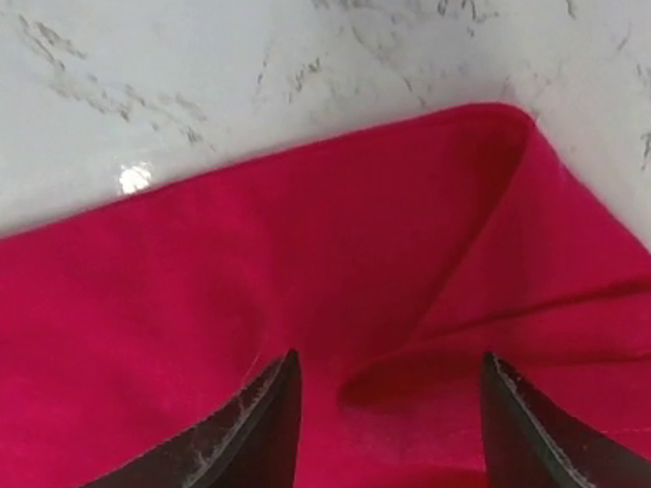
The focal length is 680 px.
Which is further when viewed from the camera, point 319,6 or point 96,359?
point 96,359

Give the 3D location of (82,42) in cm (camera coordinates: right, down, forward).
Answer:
(-4.8, -4.0, 14.2)

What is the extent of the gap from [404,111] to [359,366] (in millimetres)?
60

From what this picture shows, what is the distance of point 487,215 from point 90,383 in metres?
0.099

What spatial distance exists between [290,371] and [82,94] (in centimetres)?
7.1

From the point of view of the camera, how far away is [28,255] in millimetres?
154

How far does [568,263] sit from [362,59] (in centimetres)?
6.2

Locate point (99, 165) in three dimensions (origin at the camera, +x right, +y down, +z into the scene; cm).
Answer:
(-4.7, -1.7, 15.0)

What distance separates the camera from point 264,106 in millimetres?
144

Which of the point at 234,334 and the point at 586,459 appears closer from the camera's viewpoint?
the point at 586,459

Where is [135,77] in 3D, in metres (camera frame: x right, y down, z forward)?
(-0.038, -0.034, 0.144)

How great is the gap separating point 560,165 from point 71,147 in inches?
4.07

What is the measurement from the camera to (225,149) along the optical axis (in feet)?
0.482

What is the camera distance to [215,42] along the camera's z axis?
0.140m

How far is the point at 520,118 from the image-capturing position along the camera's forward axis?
0.454ft

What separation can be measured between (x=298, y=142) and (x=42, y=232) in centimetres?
5.9

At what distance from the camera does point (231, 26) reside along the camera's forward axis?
13.9 cm

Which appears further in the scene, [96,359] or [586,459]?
[96,359]

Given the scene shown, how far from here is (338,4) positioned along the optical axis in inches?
5.37

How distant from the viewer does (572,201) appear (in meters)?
0.142

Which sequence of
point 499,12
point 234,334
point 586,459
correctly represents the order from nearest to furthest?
point 586,459 → point 499,12 → point 234,334

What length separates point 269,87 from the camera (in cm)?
14.2

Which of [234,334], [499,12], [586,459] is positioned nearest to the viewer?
[586,459]
